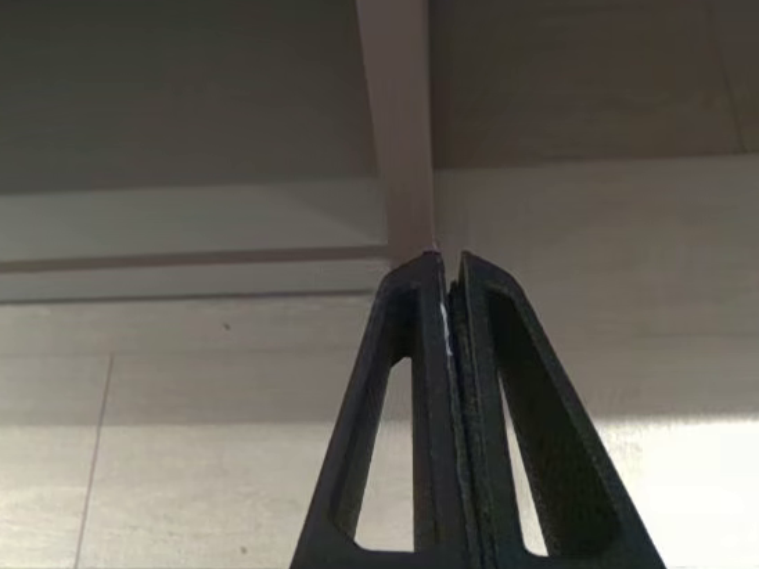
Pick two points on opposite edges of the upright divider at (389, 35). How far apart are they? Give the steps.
Physical span ≈ 4.3 cm
Endpoints: (358, 37), (429, 33)
Span in the image = √((429 - 358)² + (37 - 33)²) = 71 px
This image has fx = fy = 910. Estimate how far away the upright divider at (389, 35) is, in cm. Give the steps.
Depth = focal length × physical span / span in the image = 910 × 4.3 / 71 = 55.1 cm
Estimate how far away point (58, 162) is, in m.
0.828
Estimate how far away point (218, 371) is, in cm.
79.7
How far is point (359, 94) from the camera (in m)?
0.826
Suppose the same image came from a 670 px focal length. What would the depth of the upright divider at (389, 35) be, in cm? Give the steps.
Depth = focal length × physical span / span in the image = 670 × 4.3 / 71 = 40.6 cm
